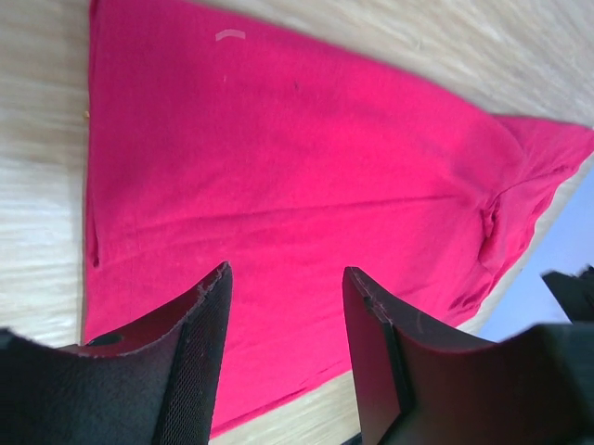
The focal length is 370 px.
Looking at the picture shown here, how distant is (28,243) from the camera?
0.499ft

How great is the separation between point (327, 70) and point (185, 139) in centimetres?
8.4

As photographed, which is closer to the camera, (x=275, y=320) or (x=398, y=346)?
(x=398, y=346)

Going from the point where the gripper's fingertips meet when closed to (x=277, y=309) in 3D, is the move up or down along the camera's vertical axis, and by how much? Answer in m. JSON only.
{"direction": "down", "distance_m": 0.047}

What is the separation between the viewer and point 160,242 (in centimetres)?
18.9

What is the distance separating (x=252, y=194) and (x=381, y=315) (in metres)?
0.13

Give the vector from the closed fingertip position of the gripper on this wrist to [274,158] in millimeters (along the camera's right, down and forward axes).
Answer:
(-10, -55, 55)

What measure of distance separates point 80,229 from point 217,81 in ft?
0.30

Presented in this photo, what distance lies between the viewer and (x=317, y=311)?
0.32 m

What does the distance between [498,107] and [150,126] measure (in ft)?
0.99

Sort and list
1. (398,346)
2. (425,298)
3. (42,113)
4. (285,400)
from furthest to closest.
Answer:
(425,298) → (285,400) → (42,113) → (398,346)

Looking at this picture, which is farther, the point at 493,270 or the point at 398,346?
the point at 493,270

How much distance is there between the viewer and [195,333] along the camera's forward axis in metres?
0.09

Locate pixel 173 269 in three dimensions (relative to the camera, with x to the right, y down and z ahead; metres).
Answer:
(-0.070, 0.025, 0.203)

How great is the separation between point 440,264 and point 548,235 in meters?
0.42

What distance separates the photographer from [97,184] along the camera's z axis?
155 mm

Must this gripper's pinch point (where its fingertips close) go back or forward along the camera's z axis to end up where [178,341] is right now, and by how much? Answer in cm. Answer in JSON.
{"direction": "back", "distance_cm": 7.3}

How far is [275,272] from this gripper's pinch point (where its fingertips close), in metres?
0.11

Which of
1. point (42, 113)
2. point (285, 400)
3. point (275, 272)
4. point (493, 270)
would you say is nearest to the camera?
point (42, 113)

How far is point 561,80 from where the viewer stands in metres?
0.37

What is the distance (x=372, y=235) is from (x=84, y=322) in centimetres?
21.4

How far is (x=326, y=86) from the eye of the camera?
0.20 m

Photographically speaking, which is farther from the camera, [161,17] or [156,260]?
[156,260]

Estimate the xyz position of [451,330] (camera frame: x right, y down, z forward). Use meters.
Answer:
(0.034, 0.024, 0.081)

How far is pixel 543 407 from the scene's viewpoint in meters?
0.04

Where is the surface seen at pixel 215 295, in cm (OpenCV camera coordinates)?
(-2.5, 2.2, 11.2)

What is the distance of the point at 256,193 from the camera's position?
20.9 cm
